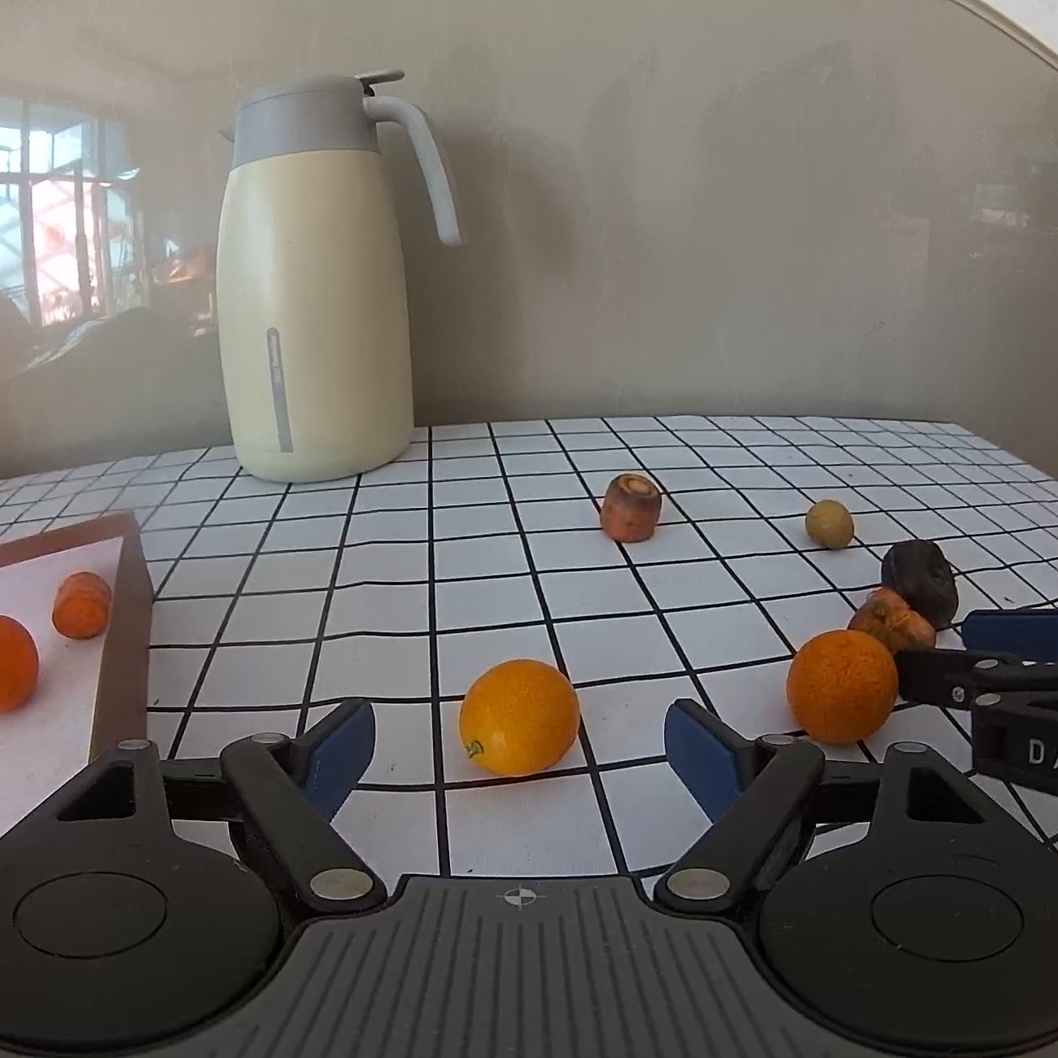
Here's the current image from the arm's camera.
1. will need to grip the smooth orange, how wide is it
Measure in metres.
0.036
2. So how far away from us is the smooth orange in this picture? Measure in metres.
0.163
3. Kindly provide the distance between the checked table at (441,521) and the smooth orange at (518,714). Measure in metres.
0.183
4. how far away is the checked table from the camera in this shot
Measure in metres.
0.329
